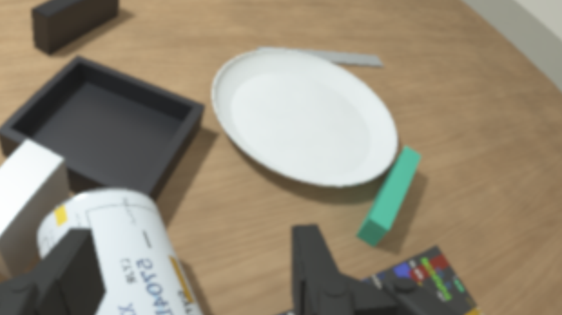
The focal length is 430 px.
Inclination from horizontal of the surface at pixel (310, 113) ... 0 degrees
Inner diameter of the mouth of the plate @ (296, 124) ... 15.8 centimetres
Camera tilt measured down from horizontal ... 45 degrees
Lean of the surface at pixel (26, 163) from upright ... 90 degrees
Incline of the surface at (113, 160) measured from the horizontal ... 0 degrees
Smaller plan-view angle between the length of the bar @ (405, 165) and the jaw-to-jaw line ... 56 degrees
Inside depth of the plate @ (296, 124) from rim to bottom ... 1.4 centimetres
